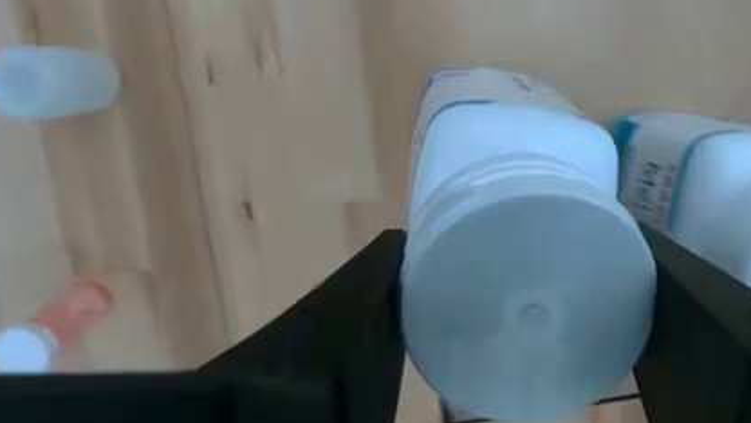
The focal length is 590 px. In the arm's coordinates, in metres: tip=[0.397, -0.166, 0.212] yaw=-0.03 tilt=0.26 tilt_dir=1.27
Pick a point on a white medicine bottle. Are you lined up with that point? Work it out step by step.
White medicine bottle: at (524, 290)
Spot straight below the gripper: (502, 255)
Error right in the image ≈ -0.001 m
Error up in the image ≈ 0.002 m
Image right, in the arm's axes = (cos(yaw), sin(yaw)) = (cos(-0.03), sin(-0.03)) = (1.000, -0.030)
Image up, in the arm's axes = (-sin(yaw), cos(yaw)) = (0.030, 1.000)
Move = error right × image right + error up × image up = -0.001 × (1.000, -0.030) + 0.002 × (0.030, 1.000) = (-0.001, 0.002) m
Target = tip + move = (0.397, -0.166) + (-0.001, 0.002) = (0.396, -0.164) m
Distance to move = √((-0.001)² + 0.002²) = 0.002 m
Lined up (within 0.02 m)? 0.002 < 0.02, so yes
